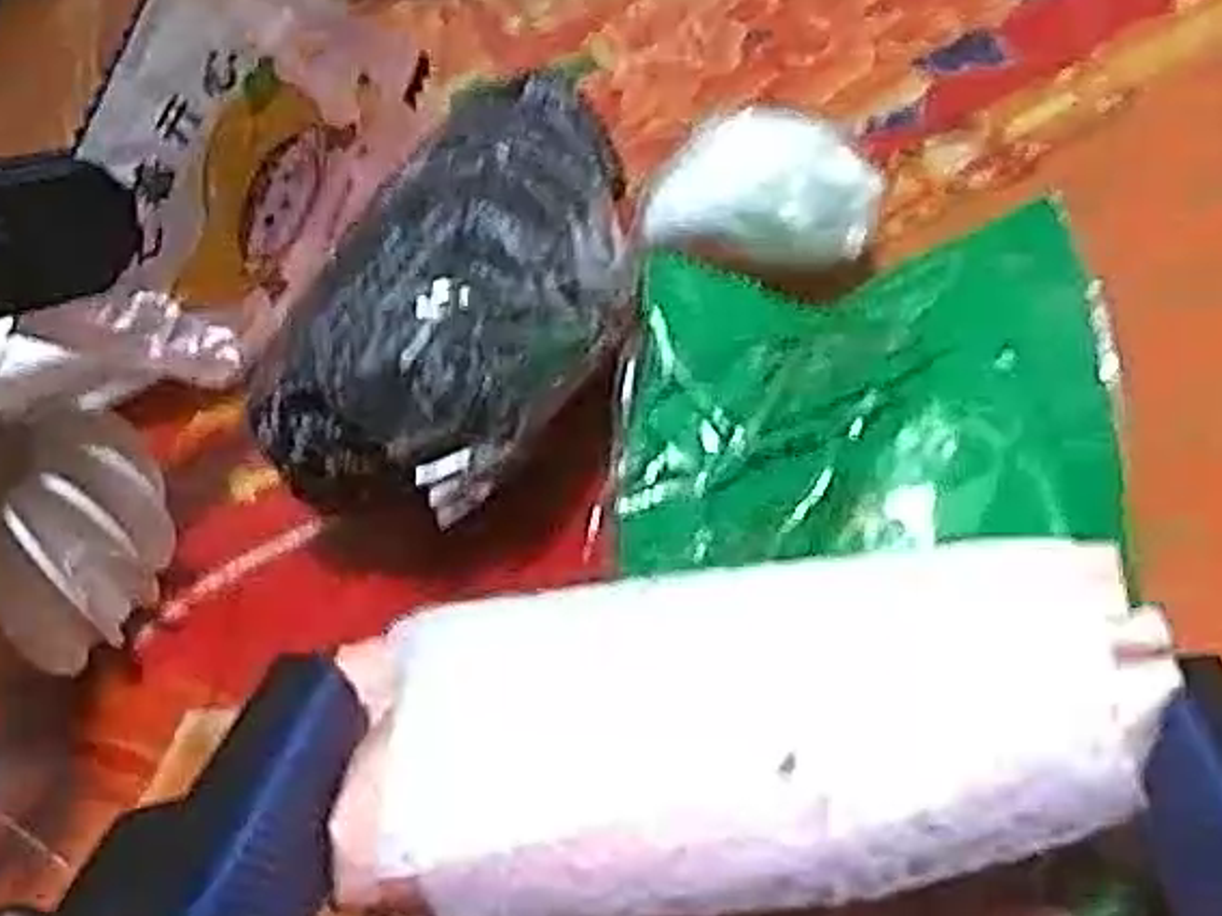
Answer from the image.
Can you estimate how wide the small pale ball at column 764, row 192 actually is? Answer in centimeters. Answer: 3.3
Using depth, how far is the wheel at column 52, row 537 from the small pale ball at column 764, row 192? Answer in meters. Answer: 0.116
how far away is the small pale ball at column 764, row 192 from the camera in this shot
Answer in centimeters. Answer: 19.0
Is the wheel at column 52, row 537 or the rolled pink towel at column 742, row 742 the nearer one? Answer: rolled pink towel
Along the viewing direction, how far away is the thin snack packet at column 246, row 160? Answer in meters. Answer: 0.191
